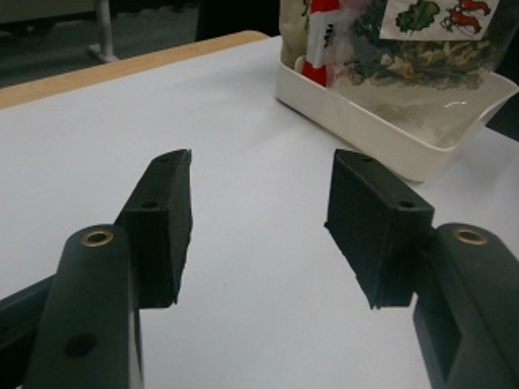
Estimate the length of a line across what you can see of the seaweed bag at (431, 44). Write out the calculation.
Real size: about 16.7 cm
Edge pixels: (334, 44), (508, 44)
Size in the image = 508 - 334 = 174 px
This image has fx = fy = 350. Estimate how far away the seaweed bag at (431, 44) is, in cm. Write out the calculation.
Distance = focal length * real size / size in the image = 350 * 16.7 / 174 = 33.6 cm
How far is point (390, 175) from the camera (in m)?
0.093
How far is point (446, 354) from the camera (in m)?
0.067
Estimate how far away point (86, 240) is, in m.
0.074
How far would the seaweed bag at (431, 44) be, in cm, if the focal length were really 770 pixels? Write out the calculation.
Distance = focal length * real size / size in the image = 770 * 16.7 / 174 = 73.9 cm
